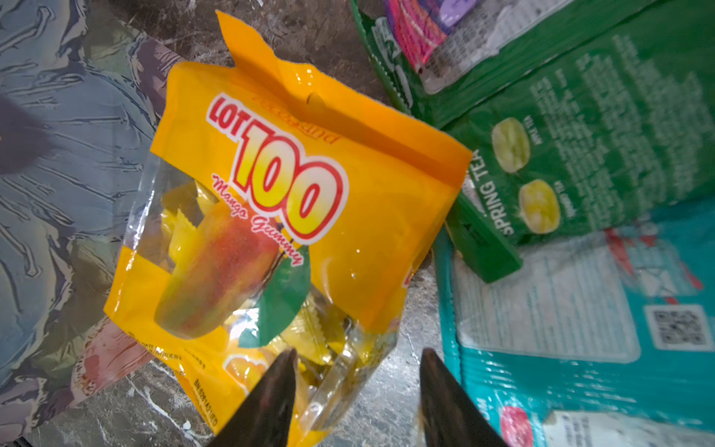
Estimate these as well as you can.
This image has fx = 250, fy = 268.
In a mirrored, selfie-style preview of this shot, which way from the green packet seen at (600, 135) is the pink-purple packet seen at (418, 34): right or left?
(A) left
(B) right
B
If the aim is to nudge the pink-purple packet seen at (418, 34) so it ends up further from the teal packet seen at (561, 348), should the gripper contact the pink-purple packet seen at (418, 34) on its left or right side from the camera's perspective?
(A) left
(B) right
B
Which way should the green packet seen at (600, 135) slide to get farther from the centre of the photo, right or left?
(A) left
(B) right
B
